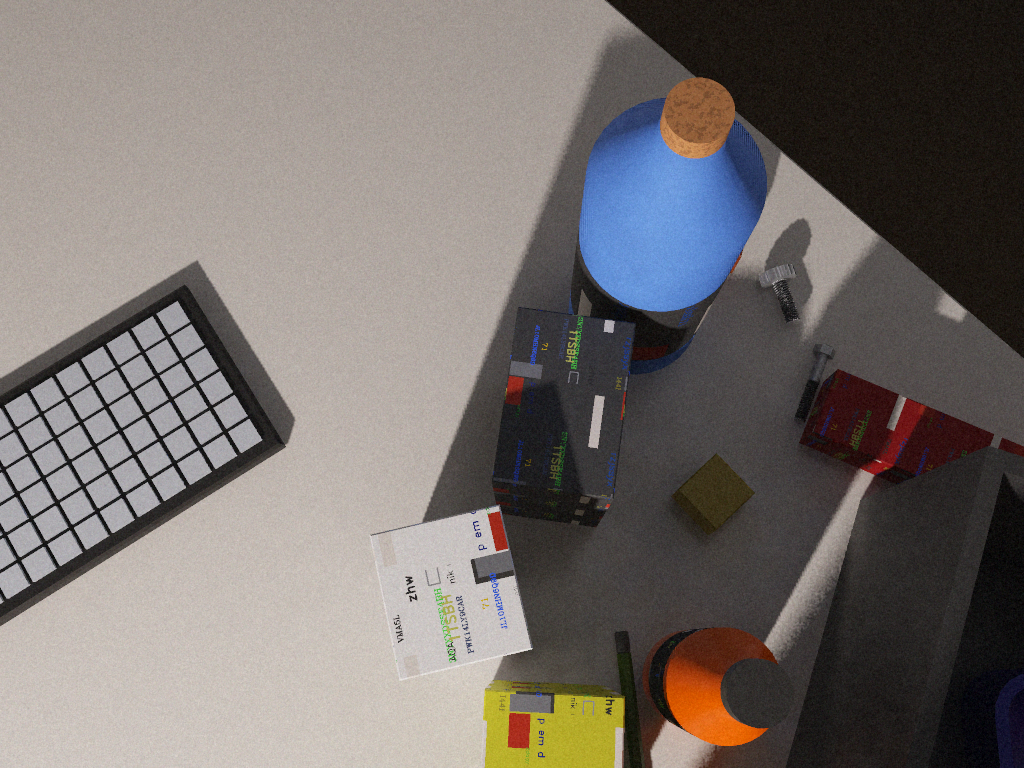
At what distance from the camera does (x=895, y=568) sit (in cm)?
64.8

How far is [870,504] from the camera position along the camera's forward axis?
2.452ft

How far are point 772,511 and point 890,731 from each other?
225mm

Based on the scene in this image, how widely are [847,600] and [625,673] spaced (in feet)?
0.47

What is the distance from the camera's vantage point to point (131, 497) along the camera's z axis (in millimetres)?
766

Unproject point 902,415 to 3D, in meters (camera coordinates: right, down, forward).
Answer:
(0.245, 0.020, 0.748)

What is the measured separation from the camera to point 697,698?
0.59 m

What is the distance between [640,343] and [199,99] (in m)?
0.37

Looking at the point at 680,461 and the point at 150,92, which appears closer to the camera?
the point at 680,461

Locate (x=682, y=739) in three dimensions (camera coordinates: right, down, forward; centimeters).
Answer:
(10.7, 22.3, 74.7)

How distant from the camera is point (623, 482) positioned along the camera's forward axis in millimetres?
781

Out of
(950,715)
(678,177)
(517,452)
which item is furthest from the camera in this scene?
(950,715)

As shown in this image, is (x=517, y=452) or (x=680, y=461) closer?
(x=517, y=452)

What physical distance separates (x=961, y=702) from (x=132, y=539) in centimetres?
53.5

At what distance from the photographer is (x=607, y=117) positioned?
32.92 inches

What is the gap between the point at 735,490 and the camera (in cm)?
74.5

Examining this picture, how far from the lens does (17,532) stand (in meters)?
0.76
